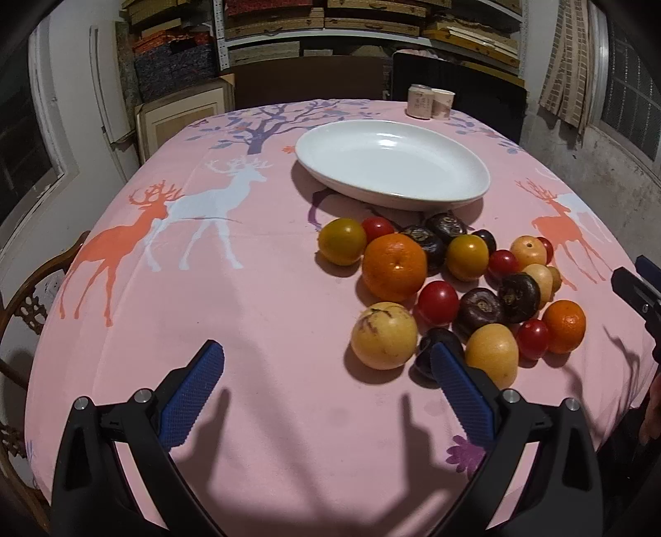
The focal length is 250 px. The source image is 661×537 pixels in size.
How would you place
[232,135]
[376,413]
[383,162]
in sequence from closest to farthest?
[376,413] < [383,162] < [232,135]

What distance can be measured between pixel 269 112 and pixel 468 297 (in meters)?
0.644

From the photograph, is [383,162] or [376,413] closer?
[376,413]

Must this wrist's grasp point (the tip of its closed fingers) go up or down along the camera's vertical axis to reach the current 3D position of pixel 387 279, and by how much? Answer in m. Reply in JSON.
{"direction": "up", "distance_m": 0.030}

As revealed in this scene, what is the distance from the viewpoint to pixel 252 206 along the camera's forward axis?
0.862ft

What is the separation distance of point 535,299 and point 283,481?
20.2 centimetres

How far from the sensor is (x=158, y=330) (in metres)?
0.159

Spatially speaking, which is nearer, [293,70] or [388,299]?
[388,299]

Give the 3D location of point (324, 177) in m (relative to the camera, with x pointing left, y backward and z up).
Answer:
(0.002, -0.239, 0.093)

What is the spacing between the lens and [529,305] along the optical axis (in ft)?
0.460

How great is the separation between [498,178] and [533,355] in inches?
12.73

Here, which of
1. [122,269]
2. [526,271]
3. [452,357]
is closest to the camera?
[452,357]

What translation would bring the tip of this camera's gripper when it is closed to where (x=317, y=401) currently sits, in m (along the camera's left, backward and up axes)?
(0.005, -0.005, -0.041)

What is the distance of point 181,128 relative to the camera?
1.113m

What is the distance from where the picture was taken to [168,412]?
0.191ft

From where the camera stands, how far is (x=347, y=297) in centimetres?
18.7

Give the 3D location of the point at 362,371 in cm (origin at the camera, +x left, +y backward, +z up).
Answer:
(-2.2, -14.8, -6.2)

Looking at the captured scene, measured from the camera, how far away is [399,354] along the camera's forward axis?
12.7 centimetres

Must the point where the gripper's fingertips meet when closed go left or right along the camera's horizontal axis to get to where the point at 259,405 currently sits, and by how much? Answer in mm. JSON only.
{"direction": "left", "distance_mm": 40}

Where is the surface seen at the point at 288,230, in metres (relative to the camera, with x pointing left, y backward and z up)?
(0.036, -0.238, 0.040)

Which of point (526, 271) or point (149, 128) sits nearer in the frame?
point (526, 271)

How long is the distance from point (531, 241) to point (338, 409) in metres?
0.229

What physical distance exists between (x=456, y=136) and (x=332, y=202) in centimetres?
41.3

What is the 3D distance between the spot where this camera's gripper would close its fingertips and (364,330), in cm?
2.1

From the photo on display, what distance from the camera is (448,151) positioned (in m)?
0.336

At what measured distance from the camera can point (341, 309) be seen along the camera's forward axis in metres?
0.180

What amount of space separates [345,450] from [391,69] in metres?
1.601
